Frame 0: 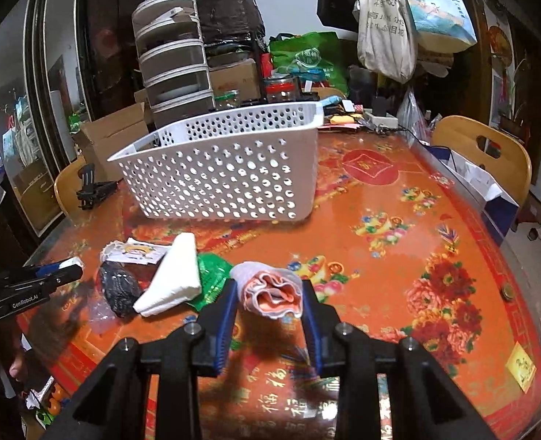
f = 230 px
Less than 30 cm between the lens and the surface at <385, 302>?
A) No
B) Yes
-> B) Yes
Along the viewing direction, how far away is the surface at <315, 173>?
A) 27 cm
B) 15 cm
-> A) 27 cm
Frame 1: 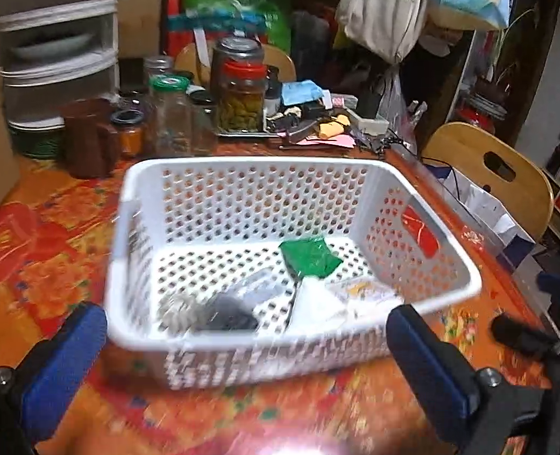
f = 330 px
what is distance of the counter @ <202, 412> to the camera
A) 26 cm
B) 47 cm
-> A) 26 cm
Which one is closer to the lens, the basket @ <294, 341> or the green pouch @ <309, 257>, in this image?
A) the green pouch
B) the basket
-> B) the basket
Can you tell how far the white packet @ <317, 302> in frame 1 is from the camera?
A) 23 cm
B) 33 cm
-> B) 33 cm
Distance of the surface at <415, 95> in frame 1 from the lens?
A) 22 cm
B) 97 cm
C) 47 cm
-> B) 97 cm
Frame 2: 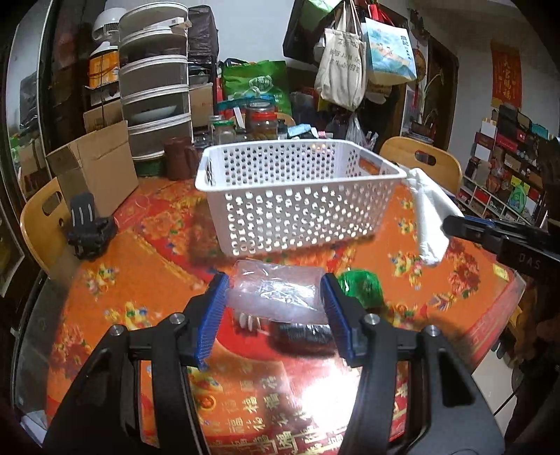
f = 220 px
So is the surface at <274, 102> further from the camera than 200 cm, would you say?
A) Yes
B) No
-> B) No
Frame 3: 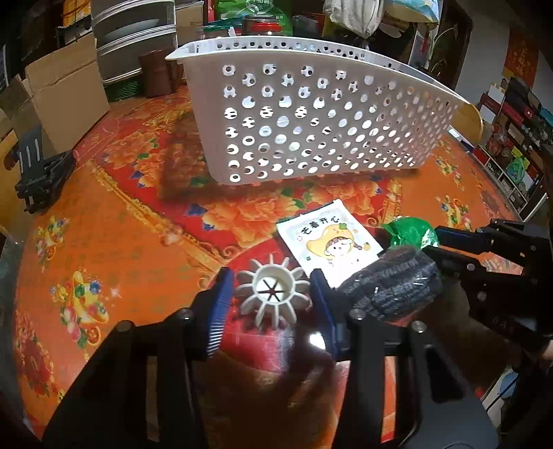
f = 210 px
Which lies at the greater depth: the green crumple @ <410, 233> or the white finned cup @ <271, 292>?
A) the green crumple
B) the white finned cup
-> A) the green crumple
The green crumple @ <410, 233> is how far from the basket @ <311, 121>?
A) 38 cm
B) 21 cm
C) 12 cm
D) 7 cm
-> C) 12 cm
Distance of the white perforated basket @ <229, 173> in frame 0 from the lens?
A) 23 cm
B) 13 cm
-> A) 23 cm
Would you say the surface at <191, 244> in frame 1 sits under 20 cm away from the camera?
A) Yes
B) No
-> B) No
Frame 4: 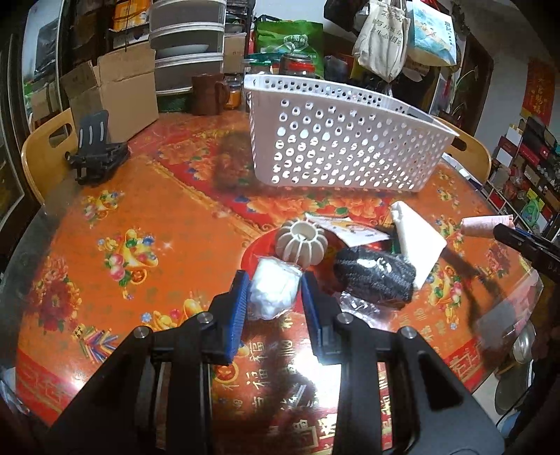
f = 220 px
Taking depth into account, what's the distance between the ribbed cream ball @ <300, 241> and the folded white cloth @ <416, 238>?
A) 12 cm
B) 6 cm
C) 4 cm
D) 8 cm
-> A) 12 cm
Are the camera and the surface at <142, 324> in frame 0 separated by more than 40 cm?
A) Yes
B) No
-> B) No
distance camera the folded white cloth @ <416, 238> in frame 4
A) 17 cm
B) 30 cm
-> A) 17 cm
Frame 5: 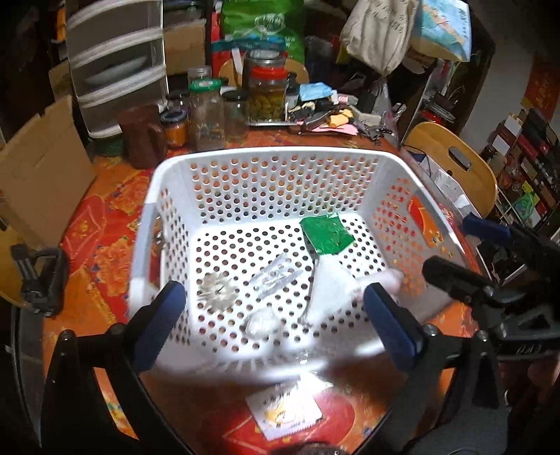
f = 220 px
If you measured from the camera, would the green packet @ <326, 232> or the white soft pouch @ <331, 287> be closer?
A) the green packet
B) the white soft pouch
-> B) the white soft pouch
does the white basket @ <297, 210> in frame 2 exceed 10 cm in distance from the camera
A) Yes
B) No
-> A) Yes
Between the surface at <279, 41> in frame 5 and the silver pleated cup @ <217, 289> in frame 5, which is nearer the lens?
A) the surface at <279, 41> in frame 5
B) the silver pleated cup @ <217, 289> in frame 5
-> B) the silver pleated cup @ <217, 289> in frame 5
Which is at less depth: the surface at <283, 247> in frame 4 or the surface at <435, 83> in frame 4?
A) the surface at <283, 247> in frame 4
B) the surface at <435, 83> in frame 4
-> A) the surface at <283, 247> in frame 4
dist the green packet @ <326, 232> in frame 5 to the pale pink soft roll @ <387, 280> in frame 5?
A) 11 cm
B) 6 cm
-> A) 11 cm
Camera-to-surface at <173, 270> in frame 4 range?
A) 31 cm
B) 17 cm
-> B) 17 cm
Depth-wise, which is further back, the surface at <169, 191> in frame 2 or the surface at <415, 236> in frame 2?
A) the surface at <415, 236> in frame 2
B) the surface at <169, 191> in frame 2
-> B) the surface at <169, 191> in frame 2
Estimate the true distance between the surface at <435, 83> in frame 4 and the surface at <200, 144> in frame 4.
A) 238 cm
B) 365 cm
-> A) 238 cm
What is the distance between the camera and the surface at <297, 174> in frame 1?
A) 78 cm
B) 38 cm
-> B) 38 cm
